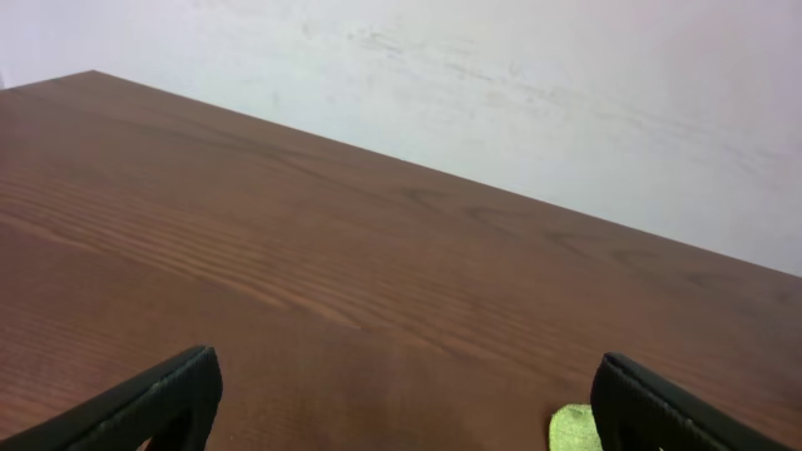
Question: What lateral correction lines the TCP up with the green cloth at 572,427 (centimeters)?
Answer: 12.2 cm right.

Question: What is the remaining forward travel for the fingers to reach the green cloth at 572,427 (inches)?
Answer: 5.0 in.

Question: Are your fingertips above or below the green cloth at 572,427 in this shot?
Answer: Above.

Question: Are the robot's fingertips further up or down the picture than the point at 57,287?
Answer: Down.

